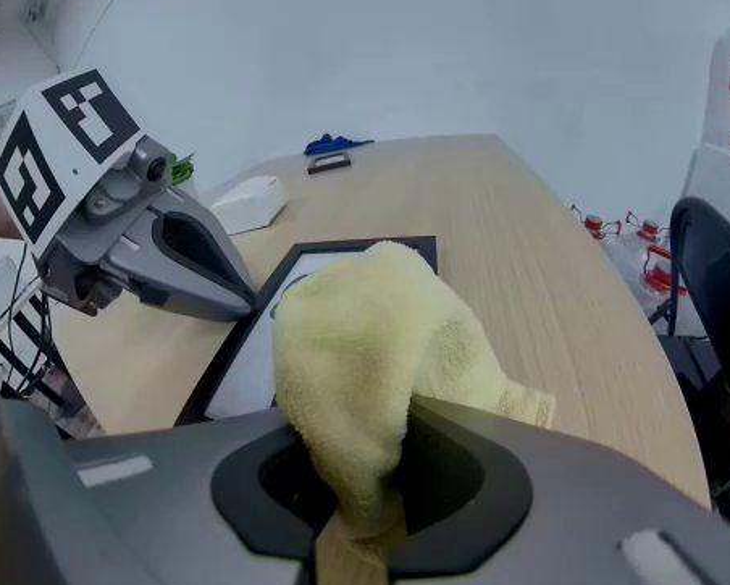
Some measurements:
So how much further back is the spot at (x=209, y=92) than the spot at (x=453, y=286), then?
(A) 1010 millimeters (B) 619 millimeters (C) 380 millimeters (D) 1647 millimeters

(B) 619 millimeters

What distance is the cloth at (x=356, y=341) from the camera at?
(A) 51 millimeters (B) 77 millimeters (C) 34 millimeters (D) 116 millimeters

(B) 77 millimeters

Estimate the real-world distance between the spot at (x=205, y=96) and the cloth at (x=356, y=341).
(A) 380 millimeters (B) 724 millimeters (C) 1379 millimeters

(C) 1379 millimeters

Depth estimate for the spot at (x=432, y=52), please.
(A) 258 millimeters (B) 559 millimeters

(B) 559 millimeters

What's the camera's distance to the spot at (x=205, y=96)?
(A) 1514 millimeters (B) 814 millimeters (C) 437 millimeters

(B) 814 millimeters

